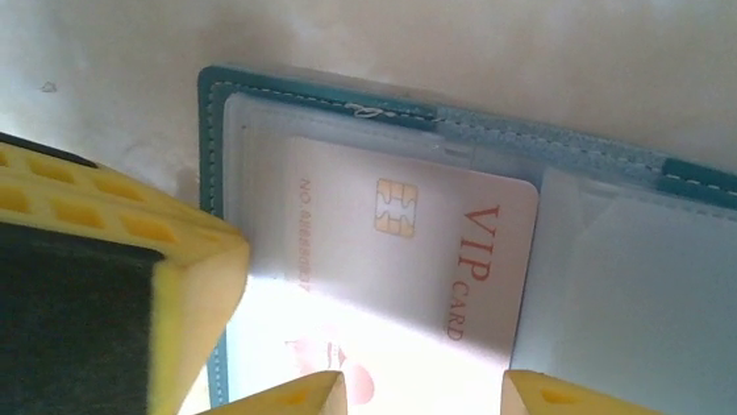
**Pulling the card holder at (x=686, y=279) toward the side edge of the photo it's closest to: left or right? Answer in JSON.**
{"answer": "right"}

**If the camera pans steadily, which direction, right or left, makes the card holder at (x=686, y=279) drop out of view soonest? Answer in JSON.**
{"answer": "left"}

